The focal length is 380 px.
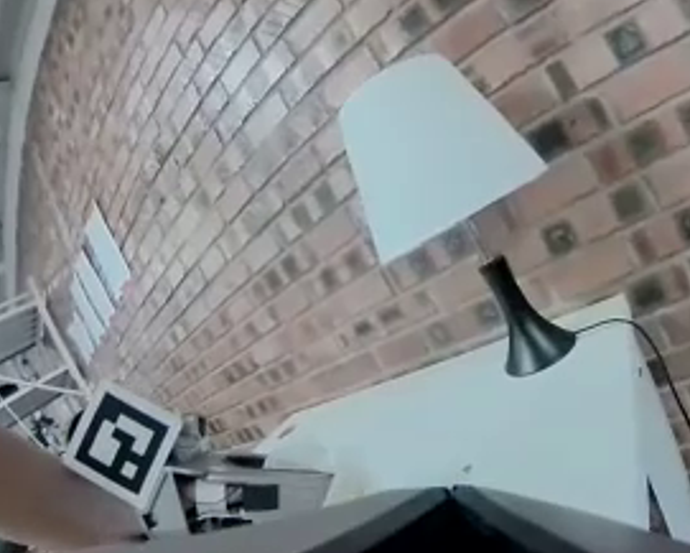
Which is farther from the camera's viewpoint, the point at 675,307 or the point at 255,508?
the point at 675,307

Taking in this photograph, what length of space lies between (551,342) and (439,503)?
366 millimetres

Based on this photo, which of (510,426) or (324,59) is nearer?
(510,426)

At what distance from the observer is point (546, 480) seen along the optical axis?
227mm

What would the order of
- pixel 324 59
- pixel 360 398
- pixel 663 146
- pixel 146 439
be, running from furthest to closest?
pixel 360 398 > pixel 324 59 > pixel 663 146 > pixel 146 439

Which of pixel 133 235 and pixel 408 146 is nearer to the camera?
pixel 408 146

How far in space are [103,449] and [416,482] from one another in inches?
10.45

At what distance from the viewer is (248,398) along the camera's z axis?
1.071 meters

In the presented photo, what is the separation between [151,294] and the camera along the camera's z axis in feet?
3.966

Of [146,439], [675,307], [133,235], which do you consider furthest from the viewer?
[133,235]

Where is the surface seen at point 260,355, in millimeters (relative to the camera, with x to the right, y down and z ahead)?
(-211, 192, 956)

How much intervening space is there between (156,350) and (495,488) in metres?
1.336

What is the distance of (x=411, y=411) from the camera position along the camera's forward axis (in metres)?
0.516

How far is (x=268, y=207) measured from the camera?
0.767 m

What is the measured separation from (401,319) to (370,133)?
366 mm

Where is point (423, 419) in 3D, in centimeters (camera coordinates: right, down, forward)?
(9.6, 18.4, 46.5)

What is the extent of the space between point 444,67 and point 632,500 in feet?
1.329

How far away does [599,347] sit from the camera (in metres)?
0.340

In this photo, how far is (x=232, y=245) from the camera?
87.5 centimetres

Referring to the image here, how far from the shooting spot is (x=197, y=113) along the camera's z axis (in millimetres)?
816

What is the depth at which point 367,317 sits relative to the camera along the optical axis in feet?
2.318

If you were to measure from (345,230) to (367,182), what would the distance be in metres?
0.274

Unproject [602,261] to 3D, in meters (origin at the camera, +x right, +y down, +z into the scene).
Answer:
(0.336, -0.025, 0.430)
